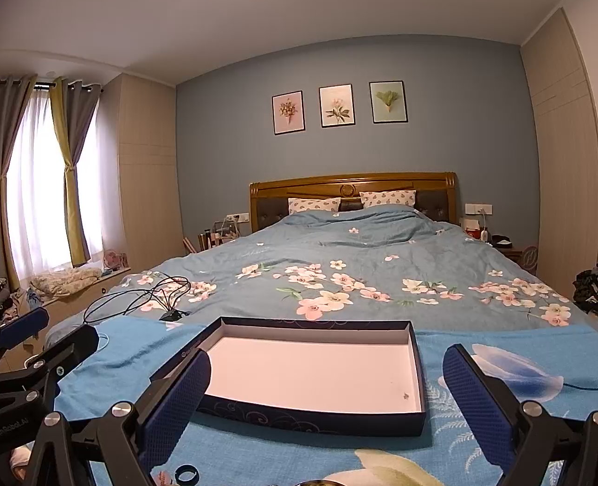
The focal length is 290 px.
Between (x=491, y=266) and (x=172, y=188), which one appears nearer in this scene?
(x=491, y=266)

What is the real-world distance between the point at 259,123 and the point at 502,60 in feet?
7.916

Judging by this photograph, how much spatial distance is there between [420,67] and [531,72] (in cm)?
107.2

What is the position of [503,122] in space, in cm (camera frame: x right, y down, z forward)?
(172.6, -111.8, 185.1)

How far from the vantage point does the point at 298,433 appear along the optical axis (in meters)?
0.224

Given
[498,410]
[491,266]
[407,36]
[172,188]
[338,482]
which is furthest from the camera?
[172,188]

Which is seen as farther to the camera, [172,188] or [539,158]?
[172,188]

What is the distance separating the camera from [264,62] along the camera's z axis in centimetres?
242.8

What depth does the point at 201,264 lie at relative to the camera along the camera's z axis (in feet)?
4.431

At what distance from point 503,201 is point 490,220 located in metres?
0.219

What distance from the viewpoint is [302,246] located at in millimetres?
1328

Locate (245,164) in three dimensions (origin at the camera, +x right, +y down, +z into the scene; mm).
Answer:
(-522, -765, 2667)

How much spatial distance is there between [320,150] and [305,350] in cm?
227.2

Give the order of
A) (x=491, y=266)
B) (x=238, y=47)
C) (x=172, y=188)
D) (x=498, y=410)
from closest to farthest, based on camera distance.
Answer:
1. (x=498, y=410)
2. (x=491, y=266)
3. (x=238, y=47)
4. (x=172, y=188)

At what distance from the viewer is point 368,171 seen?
232.9 centimetres

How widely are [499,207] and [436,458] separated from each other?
2.499 metres

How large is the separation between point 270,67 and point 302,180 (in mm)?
1238

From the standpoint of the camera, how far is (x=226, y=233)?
9.083 ft

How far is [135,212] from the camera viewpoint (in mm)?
2400

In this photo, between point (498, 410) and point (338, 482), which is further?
point (338, 482)

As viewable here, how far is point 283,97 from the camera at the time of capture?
243.3cm

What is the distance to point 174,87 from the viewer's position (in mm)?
2732

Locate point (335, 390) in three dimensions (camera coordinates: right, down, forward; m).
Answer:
(0.038, 0.163, 0.285)
